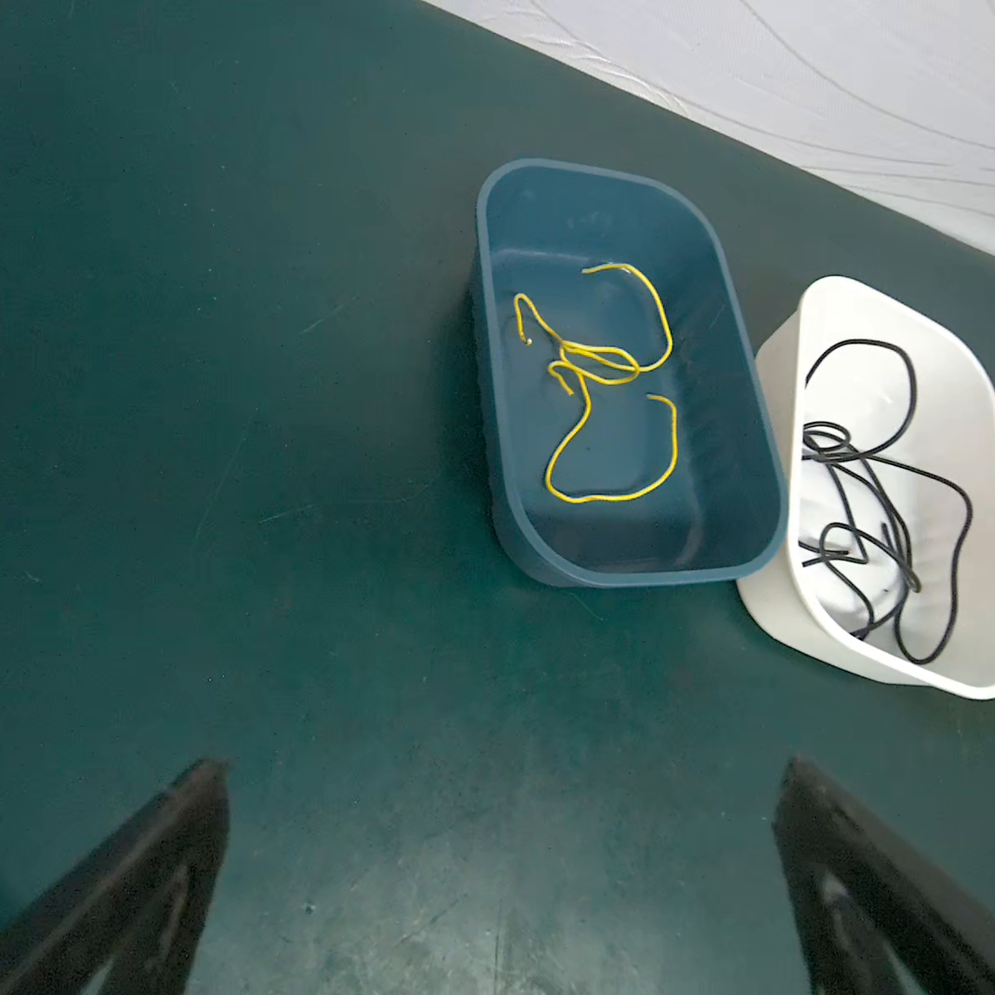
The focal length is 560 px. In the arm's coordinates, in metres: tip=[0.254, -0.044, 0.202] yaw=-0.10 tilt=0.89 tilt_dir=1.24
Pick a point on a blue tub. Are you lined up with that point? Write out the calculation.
Blue tub: at (560, 219)
Where the gripper would land if lowered straight down: (377, 750)
Offset right in the picture ≈ 0.094 m
Offset up in the picture ≈ 0.303 m
Picture right, in the arm's axes = (cos(yaw), sin(yaw)) = (cos(-0.10), sin(-0.10)) = (0.995, -0.100)
Picture up, in the arm's axes = (-sin(yaw), cos(yaw)) = (0.100, 0.995)
Move = offset right × picture right + offset up × picture up = 0.094 × (0.995, -0.100) + 0.303 × (0.100, 0.995) = (0.124, 0.292) m
Target = tip + move = (0.254, -0.044) + (0.124, 0.292) = (0.378, 0.248) m
Distance to move = √(0.124² + 0.292²) = 0.317 m
Lined up (within 0.02 m)? 0.317 ≥ 0.02, so no
